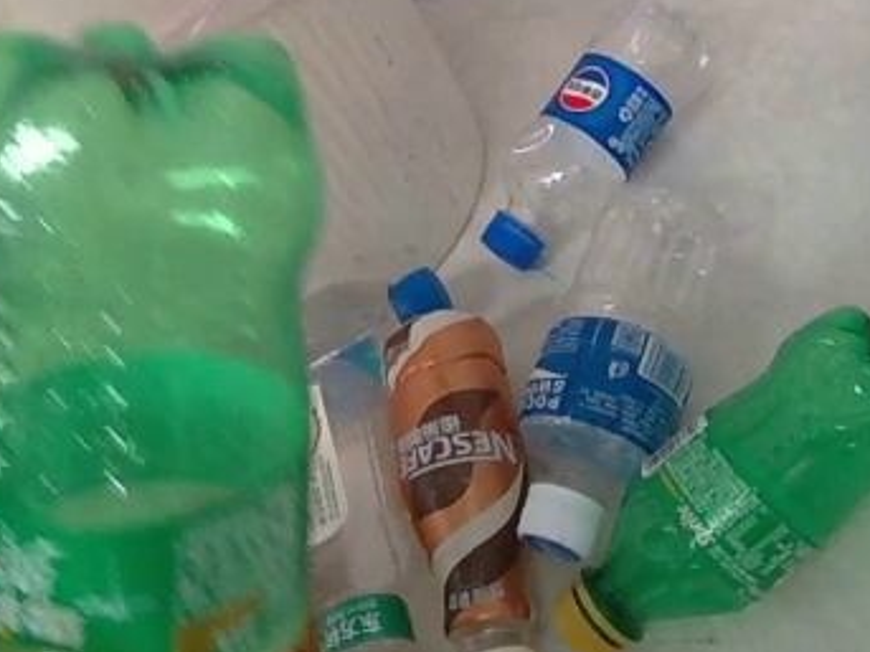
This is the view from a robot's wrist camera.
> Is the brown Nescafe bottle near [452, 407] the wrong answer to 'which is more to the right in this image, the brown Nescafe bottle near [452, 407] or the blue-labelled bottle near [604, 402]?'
yes
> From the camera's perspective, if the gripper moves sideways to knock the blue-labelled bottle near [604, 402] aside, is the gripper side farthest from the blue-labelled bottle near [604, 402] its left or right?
left
